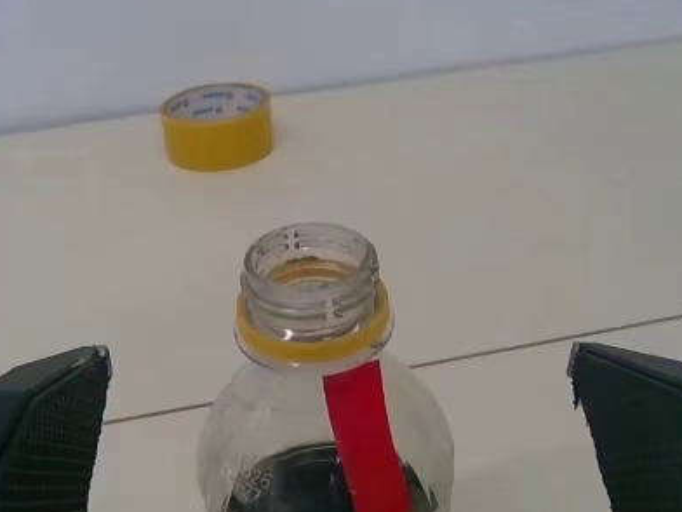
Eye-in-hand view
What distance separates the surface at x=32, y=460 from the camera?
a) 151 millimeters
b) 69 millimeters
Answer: b
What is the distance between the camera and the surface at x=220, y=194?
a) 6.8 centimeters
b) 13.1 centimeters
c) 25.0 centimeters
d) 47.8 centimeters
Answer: d
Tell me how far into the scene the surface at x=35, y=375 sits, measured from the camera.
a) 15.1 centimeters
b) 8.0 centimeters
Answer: b
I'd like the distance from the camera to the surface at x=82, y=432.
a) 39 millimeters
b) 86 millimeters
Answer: b
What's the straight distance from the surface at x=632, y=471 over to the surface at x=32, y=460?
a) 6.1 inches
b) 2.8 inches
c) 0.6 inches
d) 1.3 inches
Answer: b
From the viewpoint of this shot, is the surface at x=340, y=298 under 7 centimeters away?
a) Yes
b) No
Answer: b
